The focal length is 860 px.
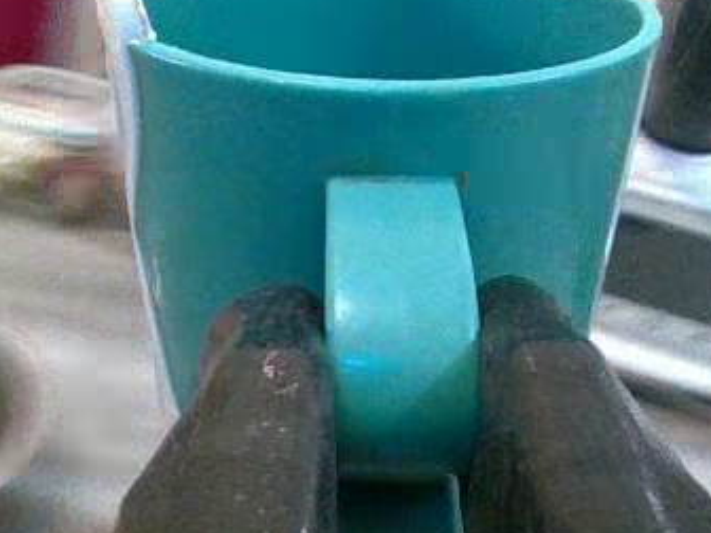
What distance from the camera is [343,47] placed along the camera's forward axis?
16.8cm

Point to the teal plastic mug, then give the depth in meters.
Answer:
[390, 168], 0.095 meters

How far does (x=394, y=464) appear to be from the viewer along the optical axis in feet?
0.261

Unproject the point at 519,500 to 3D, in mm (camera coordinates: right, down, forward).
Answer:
(12, 17, 63)

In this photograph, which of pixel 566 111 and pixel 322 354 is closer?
pixel 322 354

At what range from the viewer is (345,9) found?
163 mm

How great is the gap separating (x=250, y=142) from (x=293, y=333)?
2.6cm

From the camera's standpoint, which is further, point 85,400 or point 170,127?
point 85,400

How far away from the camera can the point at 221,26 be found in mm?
157

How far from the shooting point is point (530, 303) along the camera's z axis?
0.088 m

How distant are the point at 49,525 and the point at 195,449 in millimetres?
232

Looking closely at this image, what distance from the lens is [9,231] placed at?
0.500 m

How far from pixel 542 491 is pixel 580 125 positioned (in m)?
0.055

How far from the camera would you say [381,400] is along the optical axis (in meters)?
0.078

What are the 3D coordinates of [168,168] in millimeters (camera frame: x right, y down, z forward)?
(-24, -12, 109)

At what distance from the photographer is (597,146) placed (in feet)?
0.355

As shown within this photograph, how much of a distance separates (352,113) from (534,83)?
0.067ft

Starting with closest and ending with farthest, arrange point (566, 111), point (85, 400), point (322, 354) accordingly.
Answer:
point (322, 354), point (566, 111), point (85, 400)
